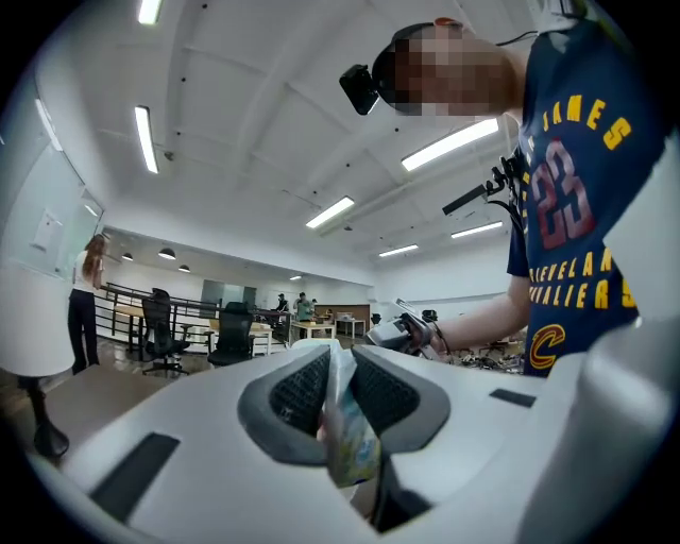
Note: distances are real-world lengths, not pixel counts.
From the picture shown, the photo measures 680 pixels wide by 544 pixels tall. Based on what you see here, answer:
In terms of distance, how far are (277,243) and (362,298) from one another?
155.11 inches

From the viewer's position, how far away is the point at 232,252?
322.4 cm

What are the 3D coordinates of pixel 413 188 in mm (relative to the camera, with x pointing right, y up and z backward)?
(1609, 1791, -3159)

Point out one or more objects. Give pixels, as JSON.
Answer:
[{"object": "packet", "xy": [351, 439]}]

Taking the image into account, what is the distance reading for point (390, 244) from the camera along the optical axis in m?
5.793

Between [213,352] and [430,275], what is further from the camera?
[430,275]

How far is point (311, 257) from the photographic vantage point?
4.781m

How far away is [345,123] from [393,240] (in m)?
4.163

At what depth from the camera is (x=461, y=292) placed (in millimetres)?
4461

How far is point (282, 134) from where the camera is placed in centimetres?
209.1

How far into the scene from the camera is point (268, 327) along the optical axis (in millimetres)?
2383

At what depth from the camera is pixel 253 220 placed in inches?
146.51

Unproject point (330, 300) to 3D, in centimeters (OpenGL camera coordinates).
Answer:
(-42.3, -130.6, -673.4)

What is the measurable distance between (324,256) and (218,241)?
9.962 feet

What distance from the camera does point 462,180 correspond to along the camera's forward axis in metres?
2.682

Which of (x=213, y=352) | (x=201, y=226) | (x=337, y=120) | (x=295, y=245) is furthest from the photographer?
(x=295, y=245)

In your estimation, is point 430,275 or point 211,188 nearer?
point 211,188

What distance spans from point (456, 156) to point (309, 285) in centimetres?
637.1
